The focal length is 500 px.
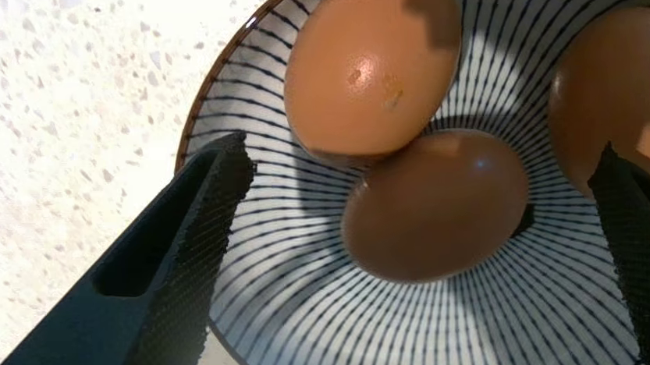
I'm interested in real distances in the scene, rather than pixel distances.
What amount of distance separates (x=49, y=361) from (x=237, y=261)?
0.372ft

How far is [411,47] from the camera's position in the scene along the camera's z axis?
0.400 ft

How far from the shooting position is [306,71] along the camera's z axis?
0.129 m

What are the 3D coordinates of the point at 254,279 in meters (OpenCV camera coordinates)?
(-0.025, 0.035, 0.186)

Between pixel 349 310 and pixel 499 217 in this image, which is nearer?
pixel 499 217

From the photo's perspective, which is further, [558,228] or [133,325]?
[558,228]

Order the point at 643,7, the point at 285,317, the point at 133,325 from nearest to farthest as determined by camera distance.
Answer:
the point at 133,325
the point at 643,7
the point at 285,317

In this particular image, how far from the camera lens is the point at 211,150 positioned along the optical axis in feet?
0.371

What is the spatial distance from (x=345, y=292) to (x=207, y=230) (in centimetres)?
10.5

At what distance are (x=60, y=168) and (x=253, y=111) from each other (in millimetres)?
77

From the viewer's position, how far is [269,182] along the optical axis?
17.7cm

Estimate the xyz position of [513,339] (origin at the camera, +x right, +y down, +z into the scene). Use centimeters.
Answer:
(7.8, 6.5, 20.0)

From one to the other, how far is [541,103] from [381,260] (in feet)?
0.257

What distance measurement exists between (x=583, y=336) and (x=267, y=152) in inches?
5.59

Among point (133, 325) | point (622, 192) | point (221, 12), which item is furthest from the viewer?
point (221, 12)

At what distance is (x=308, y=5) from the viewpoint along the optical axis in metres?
0.144

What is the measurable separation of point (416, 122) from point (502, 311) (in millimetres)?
107

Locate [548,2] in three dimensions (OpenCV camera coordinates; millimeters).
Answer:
(70, -56, 150)

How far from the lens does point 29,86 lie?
0.177m

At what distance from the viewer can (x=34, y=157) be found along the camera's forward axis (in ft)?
0.611

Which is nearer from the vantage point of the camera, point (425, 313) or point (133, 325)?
point (133, 325)

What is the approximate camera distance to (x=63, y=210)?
194mm

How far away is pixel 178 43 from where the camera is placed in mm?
169
